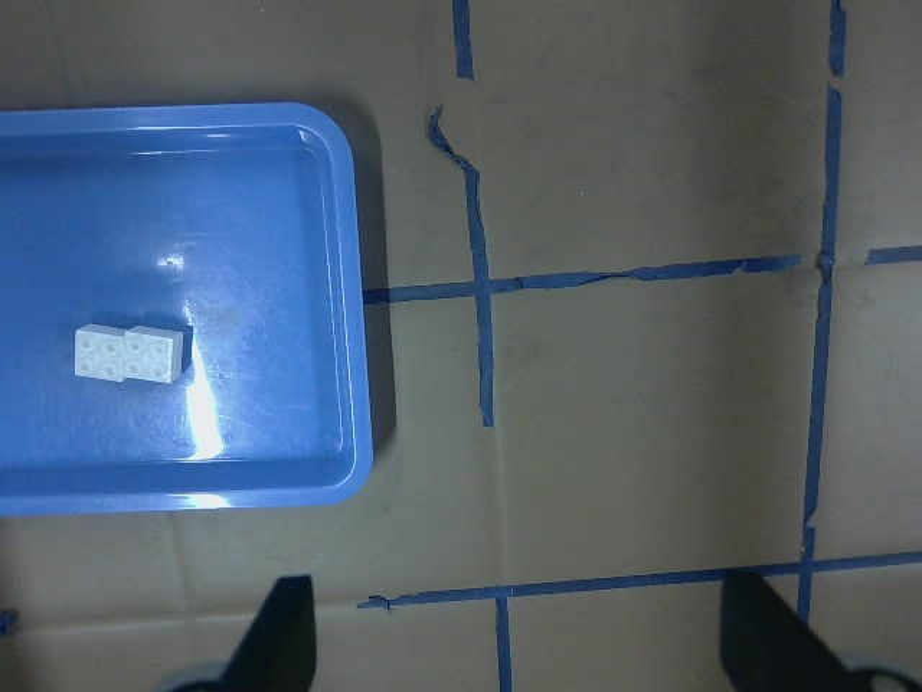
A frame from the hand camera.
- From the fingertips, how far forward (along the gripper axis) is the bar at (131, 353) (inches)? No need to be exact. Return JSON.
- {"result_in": 11}
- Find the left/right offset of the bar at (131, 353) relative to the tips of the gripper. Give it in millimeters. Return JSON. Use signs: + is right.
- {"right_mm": -234}
